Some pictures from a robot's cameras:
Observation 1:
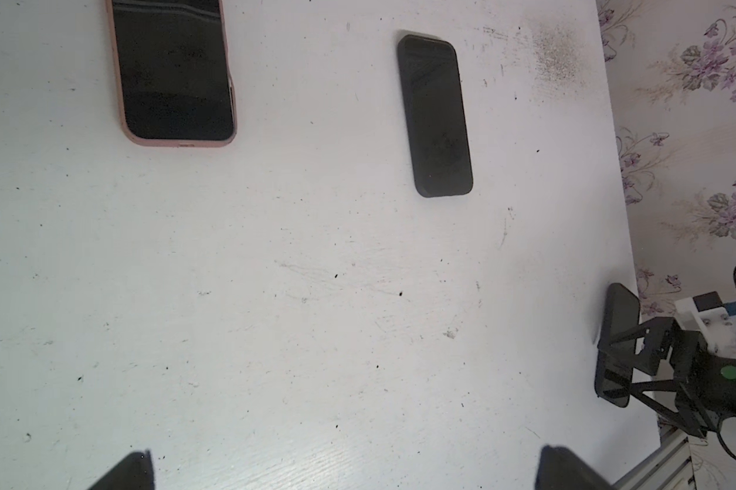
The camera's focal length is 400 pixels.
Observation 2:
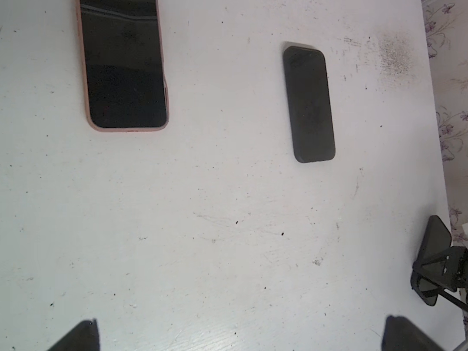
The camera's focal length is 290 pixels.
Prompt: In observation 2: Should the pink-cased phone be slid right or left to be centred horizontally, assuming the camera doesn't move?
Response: right

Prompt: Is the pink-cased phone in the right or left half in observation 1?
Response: left

